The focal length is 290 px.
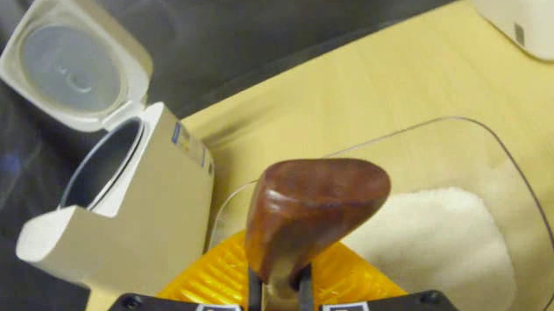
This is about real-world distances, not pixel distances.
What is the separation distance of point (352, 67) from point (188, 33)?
0.41 m

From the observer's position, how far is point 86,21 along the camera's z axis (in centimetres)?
23.5

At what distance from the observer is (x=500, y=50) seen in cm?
27.8

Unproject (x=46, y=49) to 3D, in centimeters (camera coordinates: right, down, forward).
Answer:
(-33.5, -15.3, 27.4)

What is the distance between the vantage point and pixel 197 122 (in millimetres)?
659

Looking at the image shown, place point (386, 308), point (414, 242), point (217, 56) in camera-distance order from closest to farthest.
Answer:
point (386, 308), point (414, 242), point (217, 56)

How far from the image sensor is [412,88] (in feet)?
1.14

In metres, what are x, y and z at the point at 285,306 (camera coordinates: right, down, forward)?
(0.003, 0.071, 0.100)

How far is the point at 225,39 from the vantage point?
609 mm

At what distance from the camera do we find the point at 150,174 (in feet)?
0.90

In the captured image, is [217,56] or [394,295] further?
[217,56]

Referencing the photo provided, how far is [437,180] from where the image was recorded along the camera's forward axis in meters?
0.25

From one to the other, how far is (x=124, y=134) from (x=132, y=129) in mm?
31

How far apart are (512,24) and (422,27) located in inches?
7.46

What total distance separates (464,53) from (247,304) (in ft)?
1.41

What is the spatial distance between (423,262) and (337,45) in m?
0.57

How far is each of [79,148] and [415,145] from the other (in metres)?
0.98

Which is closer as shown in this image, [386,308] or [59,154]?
[386,308]

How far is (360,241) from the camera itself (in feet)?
0.78

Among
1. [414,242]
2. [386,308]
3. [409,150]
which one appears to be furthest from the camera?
[409,150]

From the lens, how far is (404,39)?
419 mm

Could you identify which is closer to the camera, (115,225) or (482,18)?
(115,225)

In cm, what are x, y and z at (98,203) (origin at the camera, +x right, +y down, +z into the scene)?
(-17.9, 6.3, 24.2)
